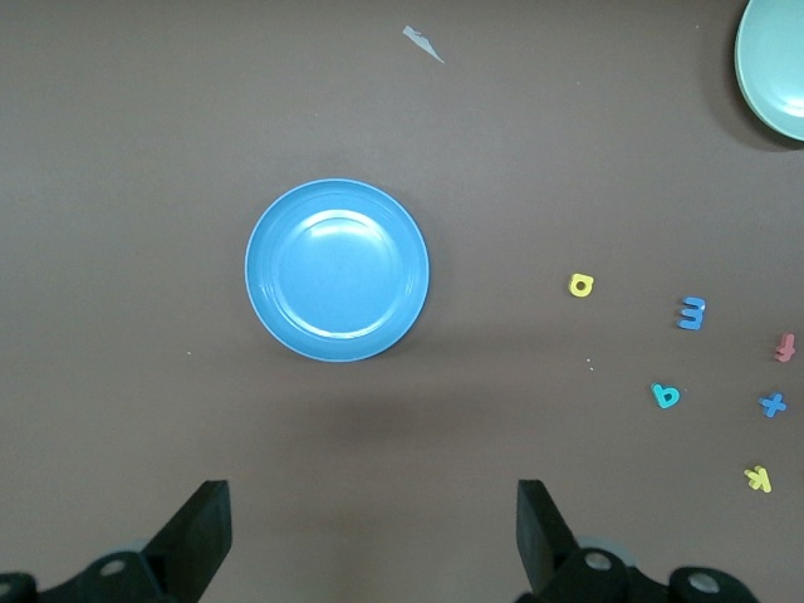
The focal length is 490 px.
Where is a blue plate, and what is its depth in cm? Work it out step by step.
Location: (336, 254)
Edges: (245, 270), (429, 270)
Apparent size = 429 − 245 = 184 px
Physical size ≈ 19.7 cm
Distance = focal length × physical size / apparent size = 490 × 19.7 / 184 = 52.5 cm
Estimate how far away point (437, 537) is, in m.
0.59
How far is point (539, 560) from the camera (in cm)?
12.4
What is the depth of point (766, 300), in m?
0.56
